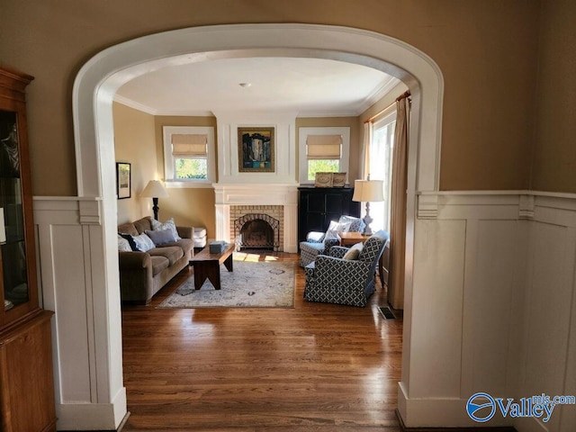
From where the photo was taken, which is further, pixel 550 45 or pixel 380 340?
pixel 380 340

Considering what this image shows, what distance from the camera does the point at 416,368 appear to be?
212 cm

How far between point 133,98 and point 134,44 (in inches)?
175

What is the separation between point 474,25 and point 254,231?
6.00m

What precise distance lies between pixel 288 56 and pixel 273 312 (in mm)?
2849

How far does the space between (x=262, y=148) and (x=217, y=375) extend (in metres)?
5.07

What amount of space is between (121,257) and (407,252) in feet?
11.2

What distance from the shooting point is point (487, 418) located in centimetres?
215

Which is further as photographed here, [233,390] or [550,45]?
[233,390]

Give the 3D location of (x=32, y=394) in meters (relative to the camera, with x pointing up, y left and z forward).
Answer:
(-0.98, 1.40, 1.90)

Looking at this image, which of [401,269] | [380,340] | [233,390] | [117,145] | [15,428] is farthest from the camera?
[117,145]

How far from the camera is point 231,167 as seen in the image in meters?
7.10

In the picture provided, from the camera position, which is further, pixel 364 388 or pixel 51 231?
pixel 364 388

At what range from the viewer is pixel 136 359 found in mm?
3006

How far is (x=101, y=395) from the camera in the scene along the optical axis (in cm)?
212

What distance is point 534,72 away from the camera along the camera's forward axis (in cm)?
192

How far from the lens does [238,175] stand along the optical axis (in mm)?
7121

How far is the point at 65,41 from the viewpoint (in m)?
1.91

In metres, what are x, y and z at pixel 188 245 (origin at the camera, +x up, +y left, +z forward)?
(-0.50, 1.70, 5.90)

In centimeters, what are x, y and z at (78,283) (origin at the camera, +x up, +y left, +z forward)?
(-40, 124, 205)

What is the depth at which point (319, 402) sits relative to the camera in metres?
2.42

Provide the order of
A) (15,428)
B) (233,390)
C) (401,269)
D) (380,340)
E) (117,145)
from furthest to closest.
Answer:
(117,145) → (401,269) → (380,340) → (233,390) → (15,428)

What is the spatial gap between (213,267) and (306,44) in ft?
11.3
